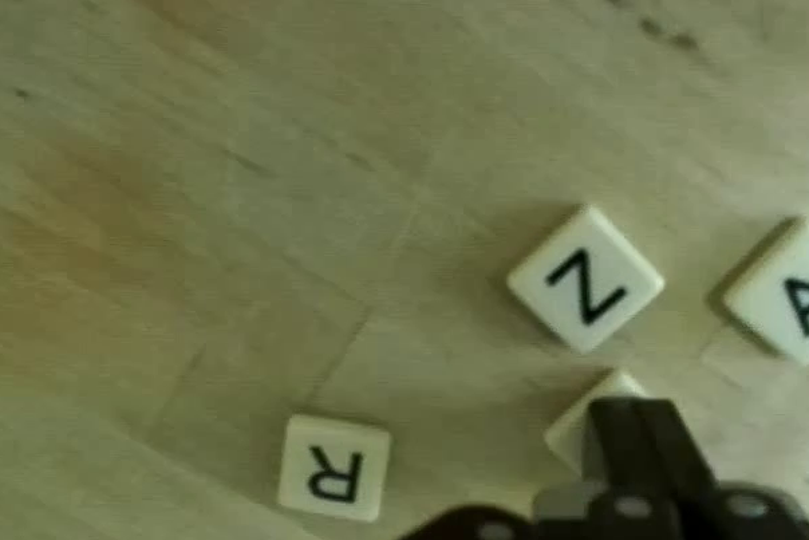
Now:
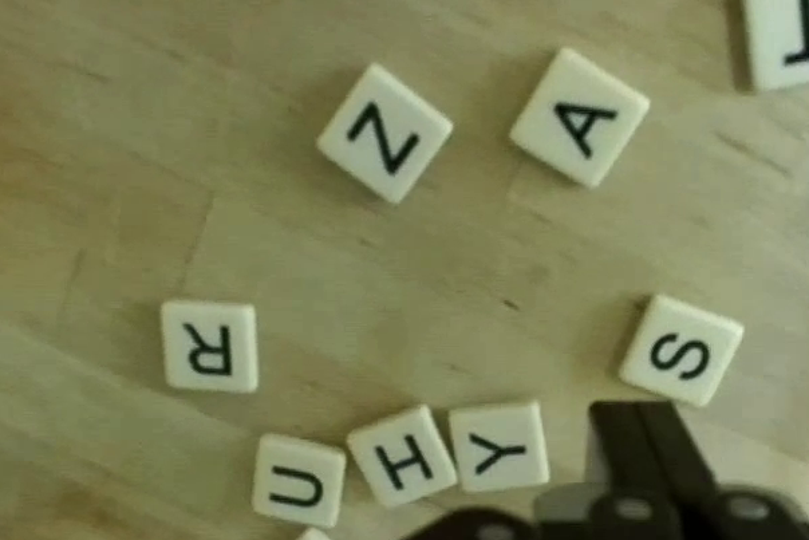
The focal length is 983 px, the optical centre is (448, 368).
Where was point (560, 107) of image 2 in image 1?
[791, 283]
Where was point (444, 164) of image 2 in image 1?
[644, 319]
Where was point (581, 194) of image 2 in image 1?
[784, 367]
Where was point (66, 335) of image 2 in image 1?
[164, 435]
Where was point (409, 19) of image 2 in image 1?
[639, 161]
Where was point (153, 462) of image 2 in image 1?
out of view
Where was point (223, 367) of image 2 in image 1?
[345, 494]
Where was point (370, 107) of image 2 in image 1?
[579, 253]
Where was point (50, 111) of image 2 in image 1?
[194, 198]
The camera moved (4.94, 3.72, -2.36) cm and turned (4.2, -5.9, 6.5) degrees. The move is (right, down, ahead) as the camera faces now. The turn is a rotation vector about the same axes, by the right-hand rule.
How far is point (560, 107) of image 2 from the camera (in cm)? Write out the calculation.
Same point in image 1: (791, 283)
Lens distortion: small
Without the rotation = (791, 283) rotated by (-4.2, 5.9, -6.5) degrees = (899, 308)
Disparity in x = 899 - 560 = 339 px
Pixels from centre = 899 - 448 = 451 px
Depth = (focal length * move right - pixels from centre * move ahead) / disparity = (983 * 4.94 - 451 * (-2.36)) / 339 = (4856.02 - (-1064.36)) / 339 = 5920.38 / 339 = 17.5 cm
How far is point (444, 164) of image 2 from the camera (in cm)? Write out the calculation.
Same point in image 1: (644, 319)
Lens distortion: small
Without the rotation = (644, 319) rotated by (-4.2, 5.9, -6.5) degrees = (748, 362)
Disparity in x = 748 - 444 = 304 px
Pixels from centre = 748 - 448 = 300 px
Depth = (focal length * move right - pixels from centre * move ahead) / disparity = (983 * 4.94 - 300 * (-2.36)) / 304 = (4856.02 - (-708)) / 304 = 5564.02 / 304 = 18.3 cm
